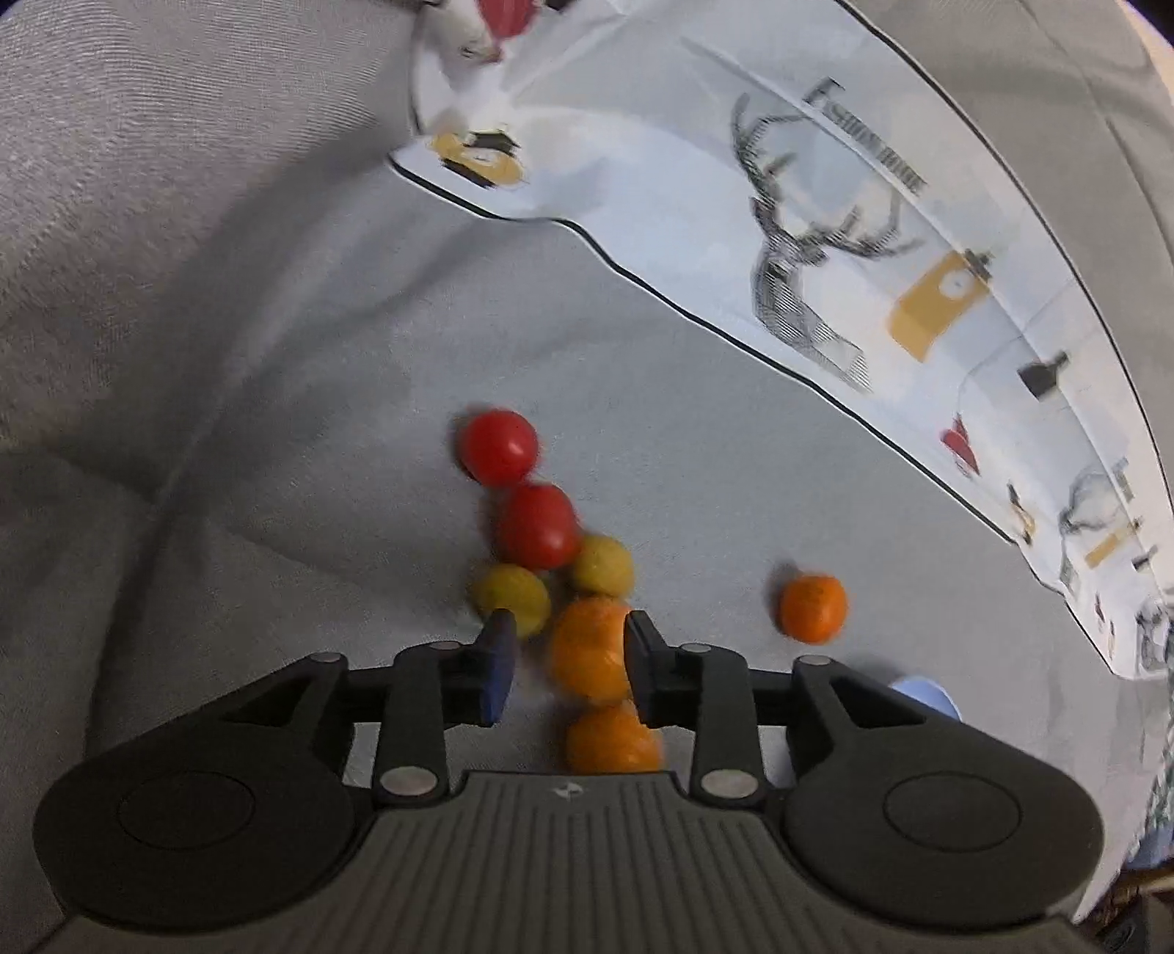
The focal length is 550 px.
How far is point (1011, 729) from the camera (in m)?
0.371
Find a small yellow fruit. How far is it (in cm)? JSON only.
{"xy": [511, 588], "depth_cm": 19.3}
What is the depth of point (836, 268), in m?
0.395
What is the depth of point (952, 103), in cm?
25.2
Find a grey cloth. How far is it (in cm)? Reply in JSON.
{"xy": [250, 332], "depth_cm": 19.5}
